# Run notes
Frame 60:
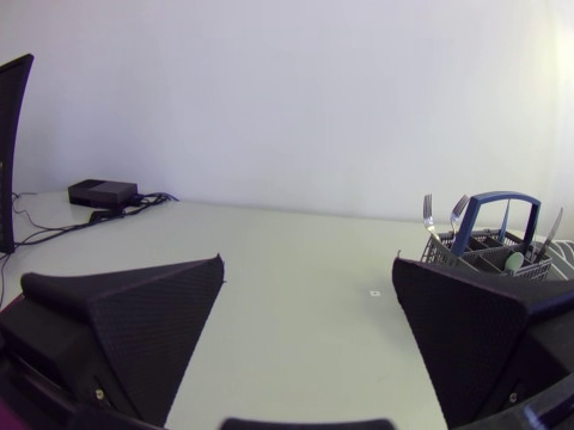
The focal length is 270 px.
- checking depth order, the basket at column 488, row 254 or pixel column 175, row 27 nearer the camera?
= basket at column 488, row 254
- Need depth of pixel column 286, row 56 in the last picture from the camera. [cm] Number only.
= 65.2
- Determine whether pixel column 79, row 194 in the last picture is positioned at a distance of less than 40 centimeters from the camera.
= no
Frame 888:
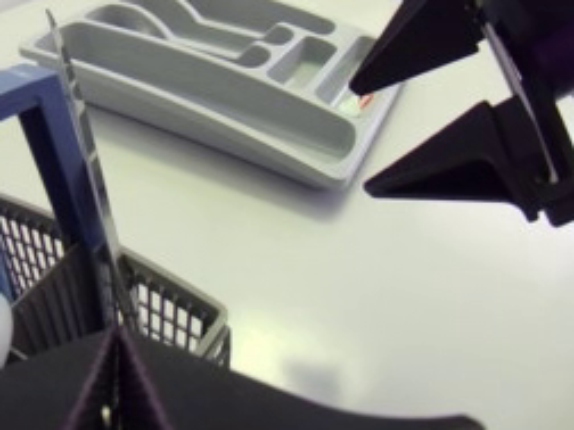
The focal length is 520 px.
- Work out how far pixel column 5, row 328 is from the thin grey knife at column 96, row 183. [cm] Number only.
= 6.7
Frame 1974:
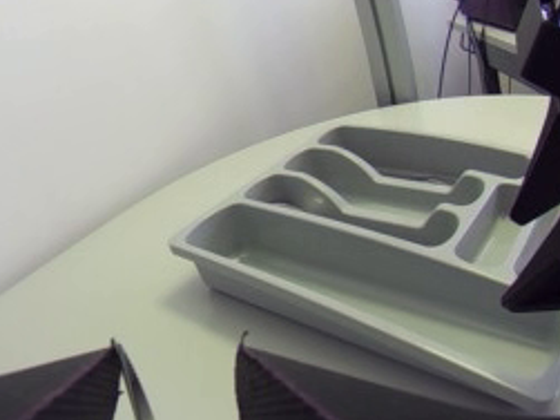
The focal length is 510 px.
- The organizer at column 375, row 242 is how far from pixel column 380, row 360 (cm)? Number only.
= 9.6
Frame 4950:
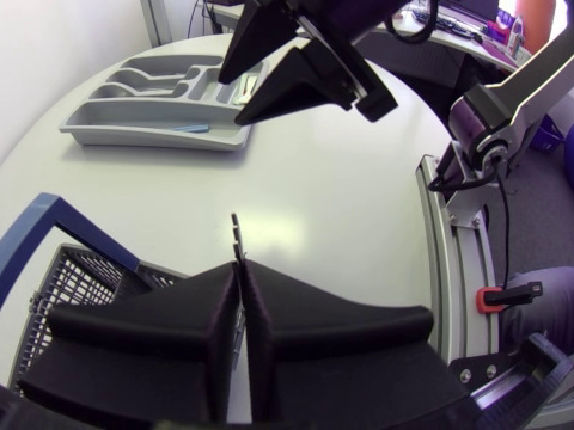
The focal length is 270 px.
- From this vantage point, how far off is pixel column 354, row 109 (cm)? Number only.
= 47.1
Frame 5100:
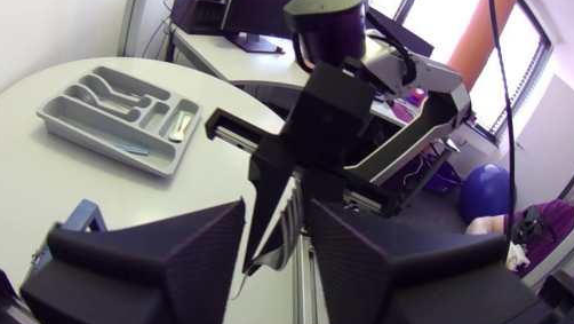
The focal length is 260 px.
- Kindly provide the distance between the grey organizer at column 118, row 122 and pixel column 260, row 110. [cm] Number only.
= 47.8
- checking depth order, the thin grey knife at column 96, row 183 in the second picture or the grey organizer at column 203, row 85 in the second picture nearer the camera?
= thin grey knife
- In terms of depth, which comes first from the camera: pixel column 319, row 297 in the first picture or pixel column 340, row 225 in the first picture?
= pixel column 319, row 297 in the first picture
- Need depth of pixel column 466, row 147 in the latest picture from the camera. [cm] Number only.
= 262.3
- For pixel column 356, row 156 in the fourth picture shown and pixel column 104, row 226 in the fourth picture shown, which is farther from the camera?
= pixel column 356, row 156 in the fourth picture shown
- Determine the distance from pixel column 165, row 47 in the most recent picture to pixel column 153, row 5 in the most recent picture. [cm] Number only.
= 28.5
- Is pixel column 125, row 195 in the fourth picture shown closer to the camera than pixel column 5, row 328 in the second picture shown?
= no
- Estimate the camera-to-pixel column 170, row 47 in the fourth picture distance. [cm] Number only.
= 65.2
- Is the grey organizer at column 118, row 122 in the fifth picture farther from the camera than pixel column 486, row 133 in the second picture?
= yes
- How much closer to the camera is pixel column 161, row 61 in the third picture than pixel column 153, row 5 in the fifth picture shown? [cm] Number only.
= 38.6
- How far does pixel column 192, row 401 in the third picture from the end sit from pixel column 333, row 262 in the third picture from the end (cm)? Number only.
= 17.4
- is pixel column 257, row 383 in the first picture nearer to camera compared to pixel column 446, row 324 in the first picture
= no
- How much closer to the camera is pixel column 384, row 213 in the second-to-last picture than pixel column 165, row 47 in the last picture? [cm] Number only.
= 99.8
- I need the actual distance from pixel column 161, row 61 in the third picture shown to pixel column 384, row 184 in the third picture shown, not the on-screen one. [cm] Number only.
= 40.9
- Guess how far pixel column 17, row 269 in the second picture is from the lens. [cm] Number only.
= 24.9
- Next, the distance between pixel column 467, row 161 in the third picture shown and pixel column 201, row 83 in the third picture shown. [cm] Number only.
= 46.0
